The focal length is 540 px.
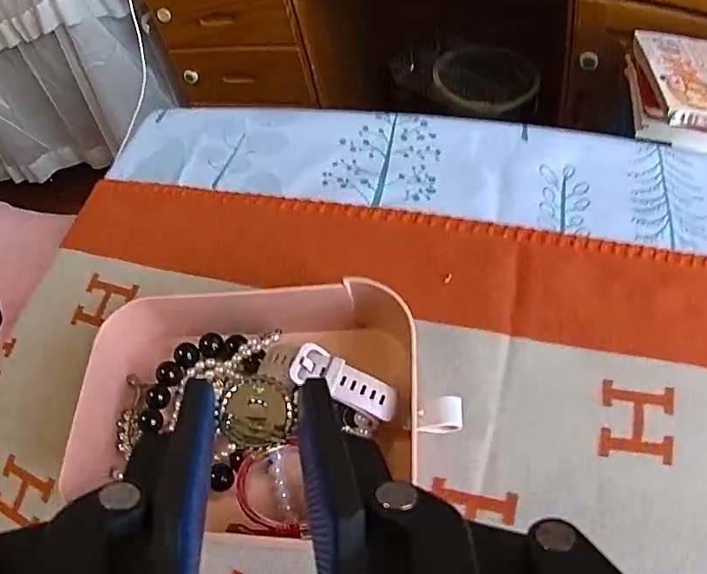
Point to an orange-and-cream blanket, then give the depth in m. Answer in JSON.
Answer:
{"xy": [686, 439], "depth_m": 0.240}

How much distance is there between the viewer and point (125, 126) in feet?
3.655

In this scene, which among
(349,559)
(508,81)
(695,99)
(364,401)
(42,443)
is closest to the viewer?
(349,559)

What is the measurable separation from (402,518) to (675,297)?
0.284 metres

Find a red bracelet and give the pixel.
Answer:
(262,472)

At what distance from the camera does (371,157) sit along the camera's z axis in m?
0.385

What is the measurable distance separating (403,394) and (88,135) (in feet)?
4.200

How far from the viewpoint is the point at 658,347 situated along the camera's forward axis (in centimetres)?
27.1

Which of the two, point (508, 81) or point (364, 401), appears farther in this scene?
point (508, 81)

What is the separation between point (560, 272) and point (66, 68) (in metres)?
1.147

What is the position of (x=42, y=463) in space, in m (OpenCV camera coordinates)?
(-0.191, 0.116, 0.281)

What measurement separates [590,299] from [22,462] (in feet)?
1.207

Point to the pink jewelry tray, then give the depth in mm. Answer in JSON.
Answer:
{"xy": [404, 353], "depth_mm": 253}

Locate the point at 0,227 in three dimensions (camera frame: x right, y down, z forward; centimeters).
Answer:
(-48.0, -7.8, 60.8)

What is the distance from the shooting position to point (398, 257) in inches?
13.00

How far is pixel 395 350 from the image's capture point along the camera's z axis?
290 mm

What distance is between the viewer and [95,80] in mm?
1010

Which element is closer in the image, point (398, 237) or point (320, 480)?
point (320, 480)

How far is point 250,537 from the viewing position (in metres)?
0.206

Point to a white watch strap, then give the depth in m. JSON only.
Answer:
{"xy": [353, 379], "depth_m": 0.236}

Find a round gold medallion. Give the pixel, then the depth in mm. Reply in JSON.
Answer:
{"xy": [257, 410], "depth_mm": 128}

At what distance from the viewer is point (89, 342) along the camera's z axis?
1.073 ft
